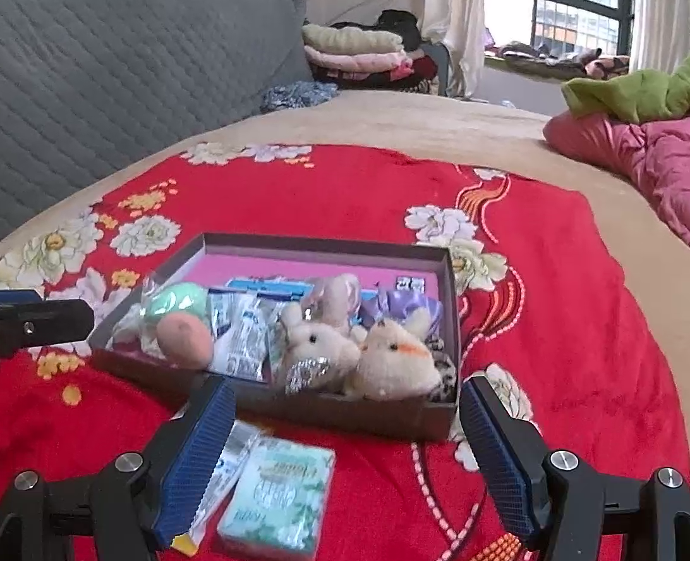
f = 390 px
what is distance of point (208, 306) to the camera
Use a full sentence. Relative to the camera, point (208, 306) sits at a depth of 33.0 centimeters.
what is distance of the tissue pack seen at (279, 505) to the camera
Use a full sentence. Relative to the camera, the tissue pack seen at (279, 505) sits at a depth of 18.8 centimeters.
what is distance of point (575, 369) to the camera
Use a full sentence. Relative to the camera, point (575, 369) sits at a depth of 29.6 centimeters.
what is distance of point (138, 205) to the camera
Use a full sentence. Relative to the camera, point (138, 205) sits at a depth of 57.2 centimeters.
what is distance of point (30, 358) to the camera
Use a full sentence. Relative to the camera, point (30, 358) sits at a depth of 27.8 centimeters.
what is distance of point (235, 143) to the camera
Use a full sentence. Relative to the camera, point (235, 143) sits at a depth of 90.4 centimeters.
